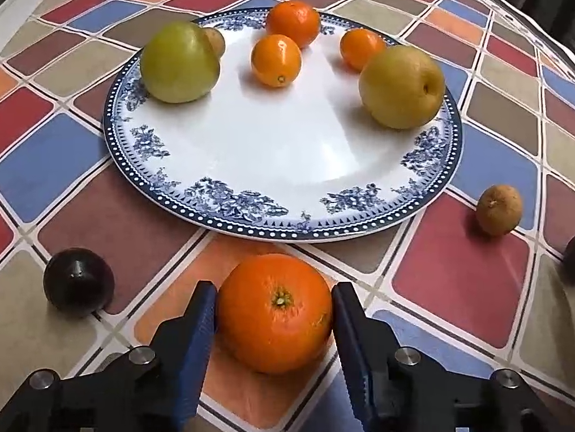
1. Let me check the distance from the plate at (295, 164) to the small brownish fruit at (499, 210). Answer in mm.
Roughly 106 mm.
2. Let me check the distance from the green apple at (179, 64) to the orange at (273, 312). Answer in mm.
Roughly 137 mm.
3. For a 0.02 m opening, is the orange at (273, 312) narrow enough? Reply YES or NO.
NO
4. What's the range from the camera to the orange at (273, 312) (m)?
Looks like 0.099 m.
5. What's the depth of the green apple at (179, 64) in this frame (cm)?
Close to 17.0 cm.
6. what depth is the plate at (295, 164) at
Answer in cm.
The plate at (295, 164) sits about 17.4 cm away.
